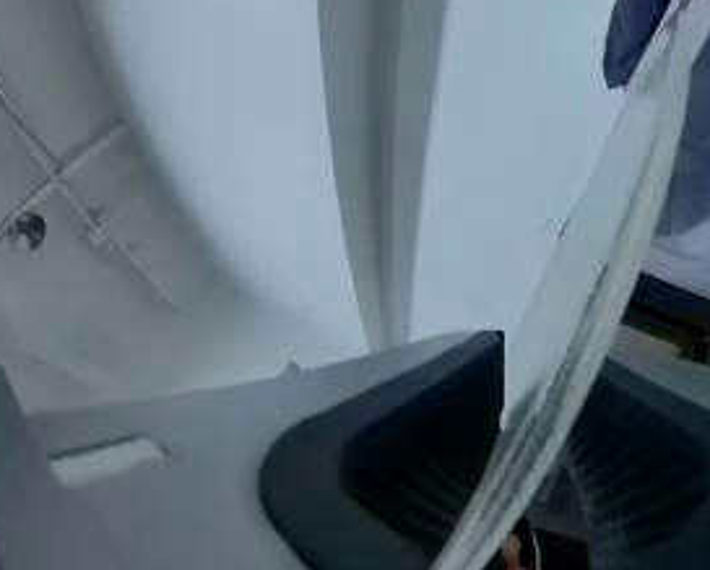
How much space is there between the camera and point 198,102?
128.7cm

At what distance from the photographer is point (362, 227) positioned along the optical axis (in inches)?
45.97

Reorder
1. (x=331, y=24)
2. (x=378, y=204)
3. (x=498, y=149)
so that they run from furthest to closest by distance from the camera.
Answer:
(x=378, y=204) → (x=498, y=149) → (x=331, y=24)

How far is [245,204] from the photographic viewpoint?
1.744 meters

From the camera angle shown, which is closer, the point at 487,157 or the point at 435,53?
the point at 435,53

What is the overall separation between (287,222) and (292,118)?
25.68 inches

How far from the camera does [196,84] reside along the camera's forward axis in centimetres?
119.7

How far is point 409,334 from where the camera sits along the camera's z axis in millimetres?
1810

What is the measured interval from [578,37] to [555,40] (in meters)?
0.043

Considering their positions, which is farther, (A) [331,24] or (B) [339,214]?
(B) [339,214]

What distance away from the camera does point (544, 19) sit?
47.2 centimetres

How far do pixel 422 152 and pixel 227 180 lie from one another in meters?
1.005

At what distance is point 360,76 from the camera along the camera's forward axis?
2.206 feet

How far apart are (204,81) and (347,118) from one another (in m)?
0.629

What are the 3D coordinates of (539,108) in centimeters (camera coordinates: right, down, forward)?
(32.3, -31.9, 62.0)

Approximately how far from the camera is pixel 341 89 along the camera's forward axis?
0.710m

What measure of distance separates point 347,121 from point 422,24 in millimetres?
247

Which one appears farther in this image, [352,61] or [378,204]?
[378,204]

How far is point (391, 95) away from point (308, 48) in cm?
19.5

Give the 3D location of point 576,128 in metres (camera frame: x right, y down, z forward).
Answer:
(0.389, -0.275, 0.601)

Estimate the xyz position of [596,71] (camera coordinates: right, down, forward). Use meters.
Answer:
(0.367, -0.333, 0.480)

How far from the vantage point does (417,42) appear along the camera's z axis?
0.678 metres

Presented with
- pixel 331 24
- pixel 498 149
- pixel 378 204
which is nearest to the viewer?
pixel 331 24
